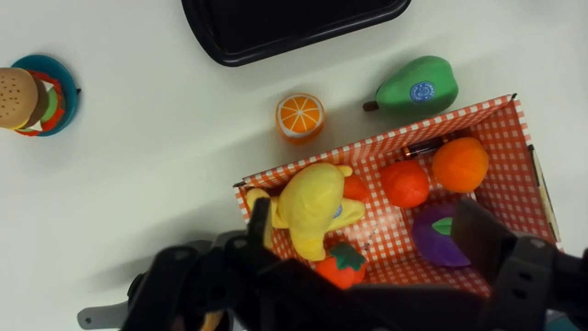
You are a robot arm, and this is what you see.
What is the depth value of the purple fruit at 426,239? 35 cm
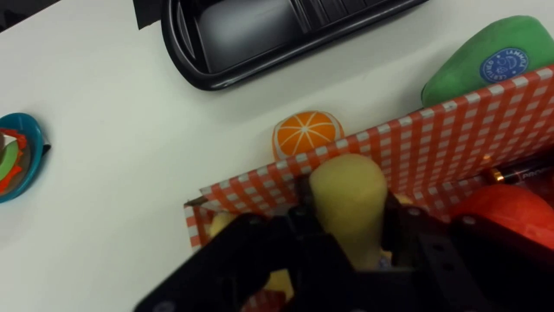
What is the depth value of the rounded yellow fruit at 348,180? 13 cm
